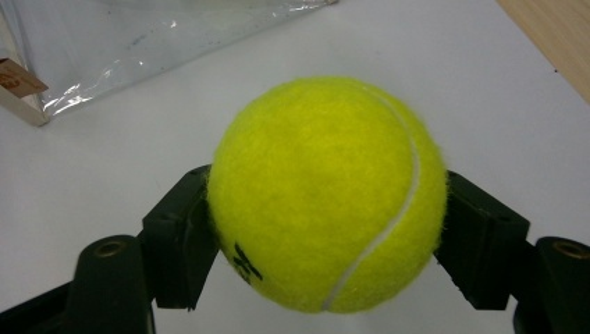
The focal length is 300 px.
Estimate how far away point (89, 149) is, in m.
0.214
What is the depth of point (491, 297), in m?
0.072
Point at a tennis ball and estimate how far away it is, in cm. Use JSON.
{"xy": [326, 195], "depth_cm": 6.2}
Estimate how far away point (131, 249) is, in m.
0.063
